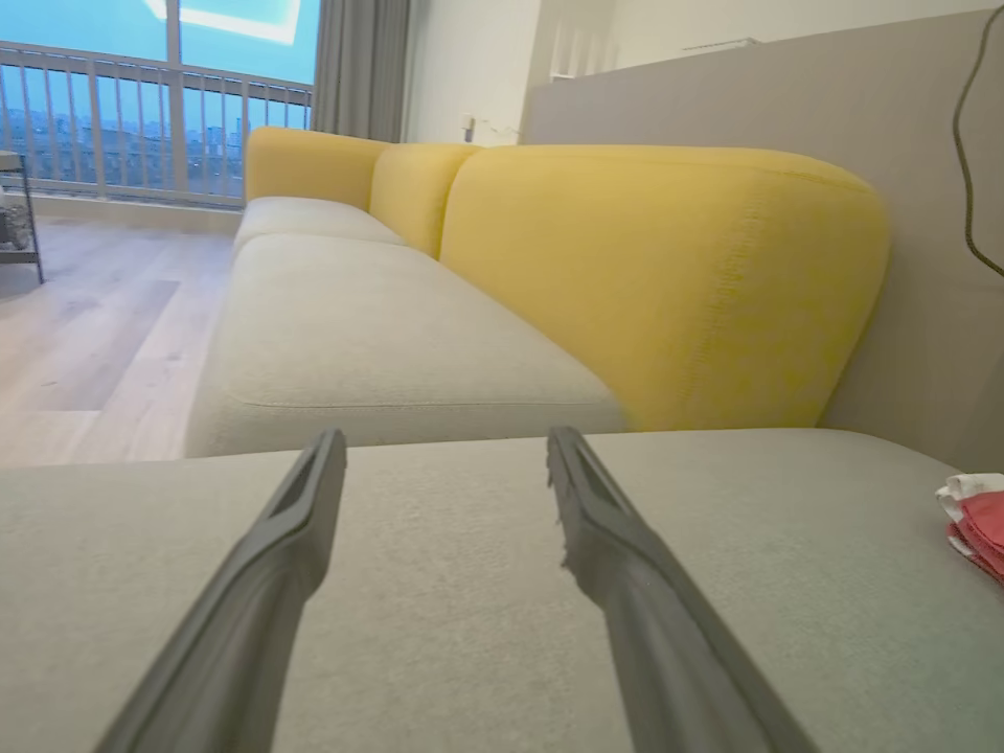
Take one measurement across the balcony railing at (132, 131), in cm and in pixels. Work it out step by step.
True span ≈ 86.7 cm
Endpoints: (125, 197), (142, 58)
Span in the image = √((142 − 125)² + (197 − 58)²) = 140 px
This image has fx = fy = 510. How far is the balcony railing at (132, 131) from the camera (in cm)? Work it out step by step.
Distance = focal length × true span ÷ span in the image = 510 × 86.7 ÷ 140 = 315.8 cm
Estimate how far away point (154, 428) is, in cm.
112.0
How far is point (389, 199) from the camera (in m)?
2.244
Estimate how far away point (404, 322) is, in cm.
78.4
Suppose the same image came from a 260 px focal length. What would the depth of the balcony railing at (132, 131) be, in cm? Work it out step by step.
Distance = focal length × true span ÷ span in the image = 260 × 86.7 ÷ 140 = 161.0 cm
